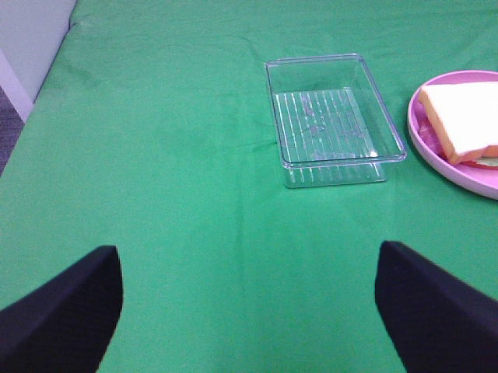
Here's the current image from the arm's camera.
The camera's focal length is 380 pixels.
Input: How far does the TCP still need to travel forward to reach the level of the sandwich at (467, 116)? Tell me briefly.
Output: Looks like 33.9 cm.
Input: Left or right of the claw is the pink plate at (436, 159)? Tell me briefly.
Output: Right, judging by the image.
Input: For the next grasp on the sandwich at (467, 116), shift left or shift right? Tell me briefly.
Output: Right!
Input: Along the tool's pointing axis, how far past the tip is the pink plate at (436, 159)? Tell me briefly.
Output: 30.5 cm ahead.
